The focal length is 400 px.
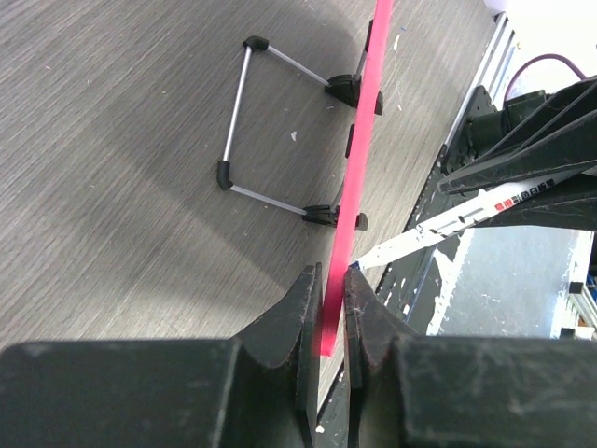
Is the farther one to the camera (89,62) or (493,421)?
(89,62)

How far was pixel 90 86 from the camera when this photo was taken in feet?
1.02

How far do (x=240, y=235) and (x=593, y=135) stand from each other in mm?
291

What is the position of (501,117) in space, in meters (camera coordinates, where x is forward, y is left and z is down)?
(0.556, -0.294, -0.155)

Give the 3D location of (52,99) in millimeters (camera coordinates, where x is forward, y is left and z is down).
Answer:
(297, 170, -87)

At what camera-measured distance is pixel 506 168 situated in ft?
0.52

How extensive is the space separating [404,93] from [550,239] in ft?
1.63

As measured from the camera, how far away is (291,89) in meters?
0.42

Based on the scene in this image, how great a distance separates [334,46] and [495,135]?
10.93 inches

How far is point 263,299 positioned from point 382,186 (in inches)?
8.31

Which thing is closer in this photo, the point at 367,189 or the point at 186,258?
the point at 186,258

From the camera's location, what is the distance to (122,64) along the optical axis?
325mm

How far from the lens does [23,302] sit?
0.914 feet

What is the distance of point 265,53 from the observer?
0.40 m

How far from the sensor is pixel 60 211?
0.29 metres

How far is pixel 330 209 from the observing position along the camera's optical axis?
42.4cm

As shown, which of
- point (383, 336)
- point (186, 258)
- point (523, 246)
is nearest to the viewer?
point (383, 336)

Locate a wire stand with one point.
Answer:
(237, 109)
